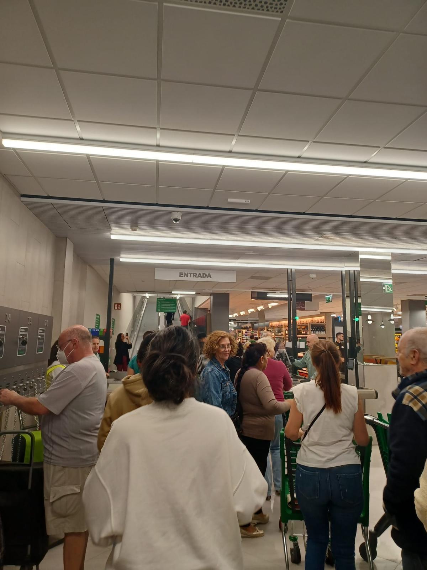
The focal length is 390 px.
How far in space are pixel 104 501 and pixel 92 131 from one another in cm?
344

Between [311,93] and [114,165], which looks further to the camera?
[114,165]

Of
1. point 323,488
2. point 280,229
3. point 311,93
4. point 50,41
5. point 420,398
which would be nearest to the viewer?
point 420,398

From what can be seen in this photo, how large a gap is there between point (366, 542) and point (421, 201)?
4.33 meters

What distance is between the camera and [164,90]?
3.12m

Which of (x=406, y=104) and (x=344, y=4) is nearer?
(x=344, y=4)

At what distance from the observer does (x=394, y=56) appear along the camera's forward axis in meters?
2.72

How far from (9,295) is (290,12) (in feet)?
14.5

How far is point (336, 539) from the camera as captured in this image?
221 cm

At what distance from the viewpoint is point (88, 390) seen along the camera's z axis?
2.56 m

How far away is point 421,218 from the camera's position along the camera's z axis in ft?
20.2

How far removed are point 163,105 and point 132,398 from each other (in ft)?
8.12

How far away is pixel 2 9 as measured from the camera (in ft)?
7.79

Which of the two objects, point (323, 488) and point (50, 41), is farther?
point (50, 41)

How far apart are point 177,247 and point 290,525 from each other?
19.8 feet

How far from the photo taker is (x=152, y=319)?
21.8 meters

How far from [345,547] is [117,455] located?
67.1 inches

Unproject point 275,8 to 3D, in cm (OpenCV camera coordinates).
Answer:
(37, -164, 234)

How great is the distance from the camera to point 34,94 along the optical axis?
320 cm

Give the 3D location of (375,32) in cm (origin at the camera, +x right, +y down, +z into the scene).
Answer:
(104, -161, 252)

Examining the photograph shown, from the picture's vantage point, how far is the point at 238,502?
122cm

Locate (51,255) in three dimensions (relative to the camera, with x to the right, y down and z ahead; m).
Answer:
(-2.91, -0.53, 7.07)

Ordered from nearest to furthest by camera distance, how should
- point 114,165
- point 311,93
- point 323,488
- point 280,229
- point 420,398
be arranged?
1. point 420,398
2. point 323,488
3. point 311,93
4. point 114,165
5. point 280,229
